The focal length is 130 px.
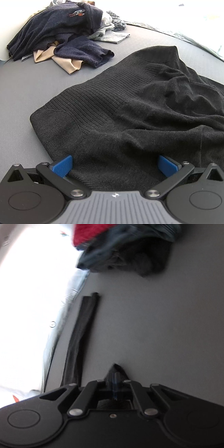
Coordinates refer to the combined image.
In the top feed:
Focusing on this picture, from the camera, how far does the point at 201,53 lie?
0.353 m

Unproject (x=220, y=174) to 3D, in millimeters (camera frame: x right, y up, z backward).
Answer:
(79, -43, -60)

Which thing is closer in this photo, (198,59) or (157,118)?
(157,118)

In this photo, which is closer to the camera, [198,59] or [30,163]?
[30,163]

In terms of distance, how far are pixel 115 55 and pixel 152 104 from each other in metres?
0.178

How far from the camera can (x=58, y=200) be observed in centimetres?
4.9

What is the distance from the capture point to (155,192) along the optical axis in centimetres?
5.7

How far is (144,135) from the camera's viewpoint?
0.472ft

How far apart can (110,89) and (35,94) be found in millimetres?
151

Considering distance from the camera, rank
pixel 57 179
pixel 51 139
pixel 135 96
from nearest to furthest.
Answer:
pixel 57 179 < pixel 51 139 < pixel 135 96

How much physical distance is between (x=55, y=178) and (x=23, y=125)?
0.523ft

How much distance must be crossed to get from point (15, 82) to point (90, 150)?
11.48 inches

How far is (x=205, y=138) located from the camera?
135 mm

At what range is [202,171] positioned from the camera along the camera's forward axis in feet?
0.237

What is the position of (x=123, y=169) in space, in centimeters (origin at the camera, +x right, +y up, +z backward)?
(1.3, -6.4, -13.3)

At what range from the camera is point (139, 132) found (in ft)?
0.488

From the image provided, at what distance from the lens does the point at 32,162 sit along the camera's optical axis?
14.4 centimetres
